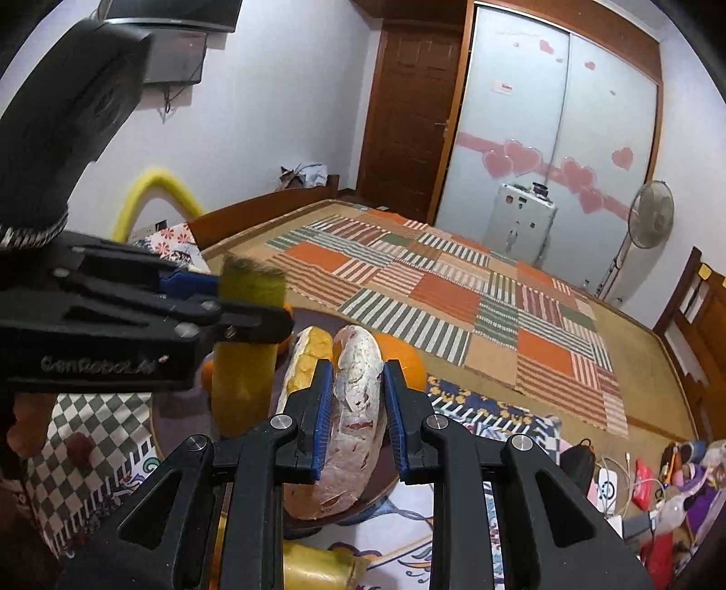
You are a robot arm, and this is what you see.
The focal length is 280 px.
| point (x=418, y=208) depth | 99.1 inches |
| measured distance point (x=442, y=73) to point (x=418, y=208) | 53.5 inches |
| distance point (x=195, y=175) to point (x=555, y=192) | 85.5 inches |
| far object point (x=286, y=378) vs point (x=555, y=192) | point (x=555, y=192) |
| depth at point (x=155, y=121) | 32.0 inches |
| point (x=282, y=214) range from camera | 40.7 inches |
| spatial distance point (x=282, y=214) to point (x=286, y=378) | 39.0 inches |
